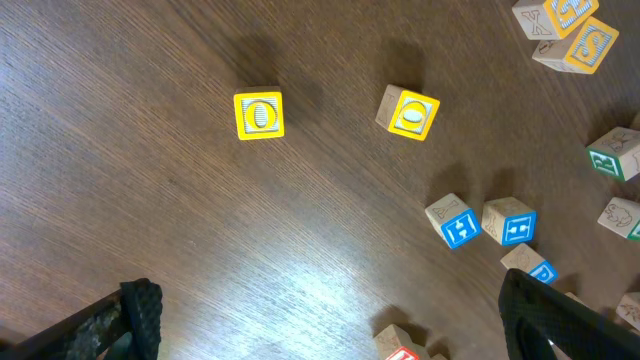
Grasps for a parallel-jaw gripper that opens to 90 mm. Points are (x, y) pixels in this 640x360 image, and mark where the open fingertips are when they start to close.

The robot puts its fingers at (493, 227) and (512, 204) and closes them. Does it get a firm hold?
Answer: No

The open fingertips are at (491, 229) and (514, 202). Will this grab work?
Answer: No

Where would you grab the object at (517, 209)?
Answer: [[482, 240], [524, 190]]

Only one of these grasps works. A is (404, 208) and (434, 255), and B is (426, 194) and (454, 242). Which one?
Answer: B

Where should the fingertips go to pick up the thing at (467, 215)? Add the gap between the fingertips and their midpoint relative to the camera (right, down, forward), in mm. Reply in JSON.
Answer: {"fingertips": [[421, 231], [472, 199]], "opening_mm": 54, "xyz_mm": [114, 32, 294]}

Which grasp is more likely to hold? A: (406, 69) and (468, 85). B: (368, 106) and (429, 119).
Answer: B

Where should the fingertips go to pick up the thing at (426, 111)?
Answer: [[362, 91], [434, 128]]

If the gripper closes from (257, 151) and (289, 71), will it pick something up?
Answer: Yes

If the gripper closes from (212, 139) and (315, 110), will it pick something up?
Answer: Yes

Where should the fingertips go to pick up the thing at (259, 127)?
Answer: [[222, 110], [297, 107]]

